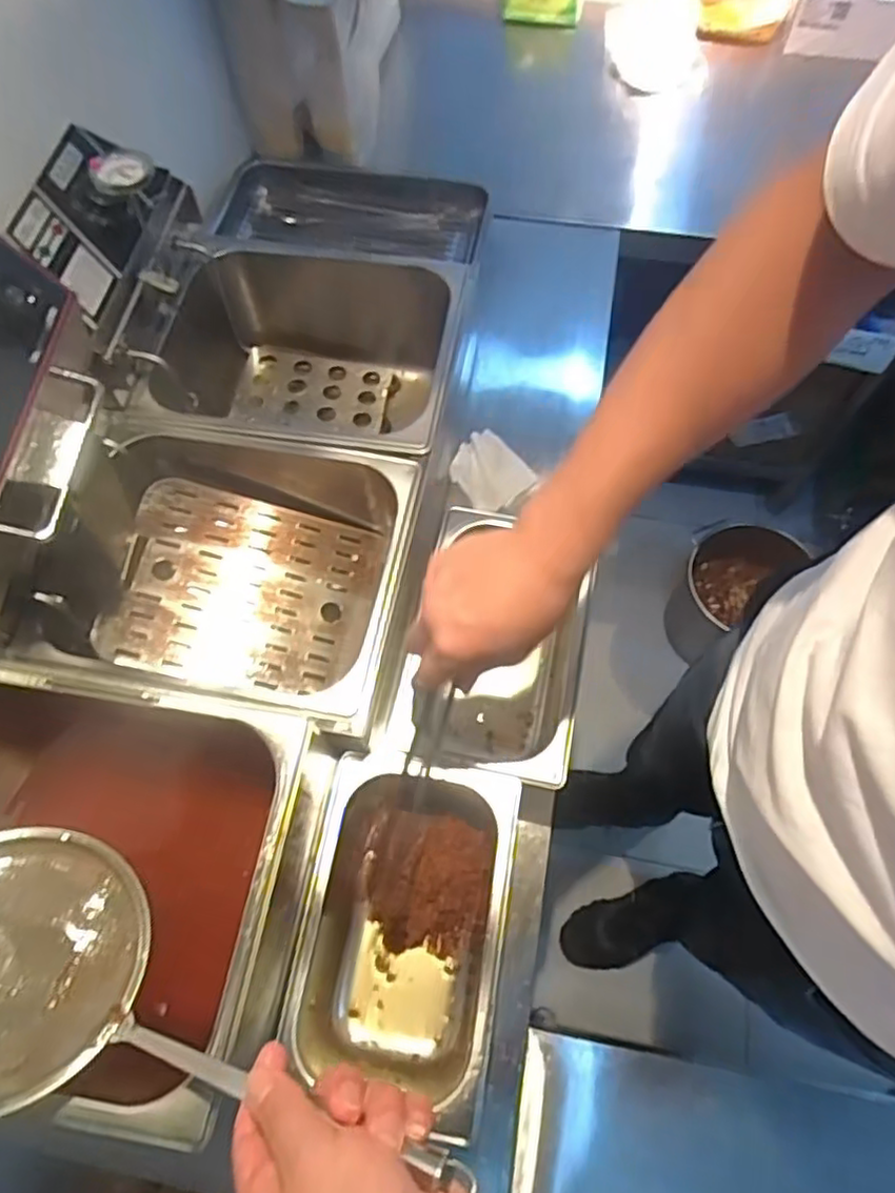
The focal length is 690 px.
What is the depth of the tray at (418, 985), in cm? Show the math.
Opposite edges: (514, 777), (435, 1141)
Physical size ≈ 32.9 cm
Size in pixels = √((514 − 435)² + (1141 − 777)²) = 372 px
Distance = focal length × physical size ÷ size in pixels = 690 × 32.9 ÷ 372 = 61.0 cm
